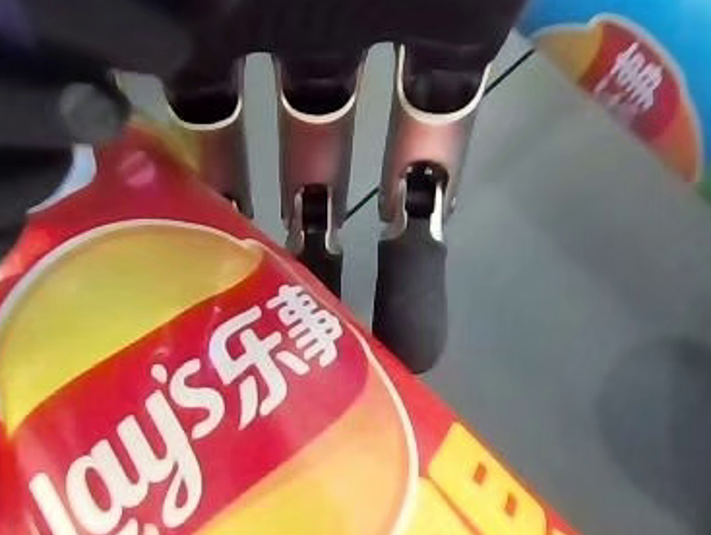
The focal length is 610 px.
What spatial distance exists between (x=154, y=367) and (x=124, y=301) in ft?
0.04

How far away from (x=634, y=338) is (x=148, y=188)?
236 millimetres

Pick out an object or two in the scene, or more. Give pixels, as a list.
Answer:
- red can (310, 528)

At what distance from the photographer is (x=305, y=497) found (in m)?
0.07

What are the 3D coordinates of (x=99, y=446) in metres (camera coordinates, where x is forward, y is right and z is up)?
(0.073, -0.032, -0.023)

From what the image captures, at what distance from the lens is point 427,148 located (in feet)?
0.41

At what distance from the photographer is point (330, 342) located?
8.8cm

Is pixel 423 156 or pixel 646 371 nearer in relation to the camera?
pixel 423 156

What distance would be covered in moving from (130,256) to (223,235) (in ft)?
0.05

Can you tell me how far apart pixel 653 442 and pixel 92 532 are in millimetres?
249

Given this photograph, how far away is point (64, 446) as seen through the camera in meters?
0.07

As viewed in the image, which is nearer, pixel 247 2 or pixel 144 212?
pixel 247 2

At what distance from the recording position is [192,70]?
10.4 centimetres

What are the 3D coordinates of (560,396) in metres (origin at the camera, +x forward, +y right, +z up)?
(0.266, 0.083, -0.053)

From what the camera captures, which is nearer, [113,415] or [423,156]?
[113,415]

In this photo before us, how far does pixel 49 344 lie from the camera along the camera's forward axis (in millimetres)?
78

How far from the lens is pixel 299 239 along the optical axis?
0.461 ft

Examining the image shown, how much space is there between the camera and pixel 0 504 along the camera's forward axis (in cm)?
7.5
